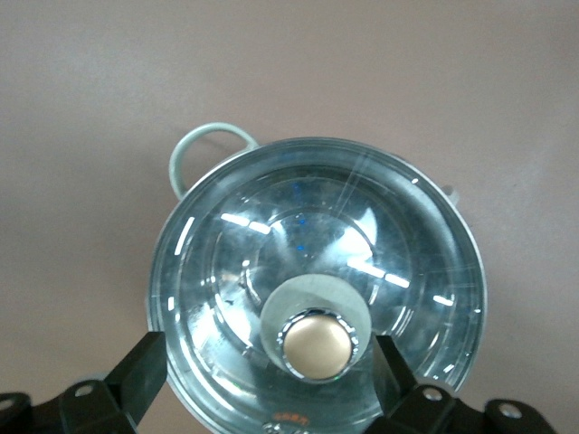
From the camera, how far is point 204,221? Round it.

Approx. 10 inches

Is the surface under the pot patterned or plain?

plain, no obvious pattern

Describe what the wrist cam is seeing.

A round pot with a see-through lid sits on a plain beige-brown surface, viewed from above. The black gripper fingers come in from the bottom of the frame, on either side of the lid's knob. Bright light reflections are scattered over the lid.

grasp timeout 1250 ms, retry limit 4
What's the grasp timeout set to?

The grasp timeout is 1250 ms.

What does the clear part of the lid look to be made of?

glass

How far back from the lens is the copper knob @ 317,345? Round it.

Approx. 7 inches

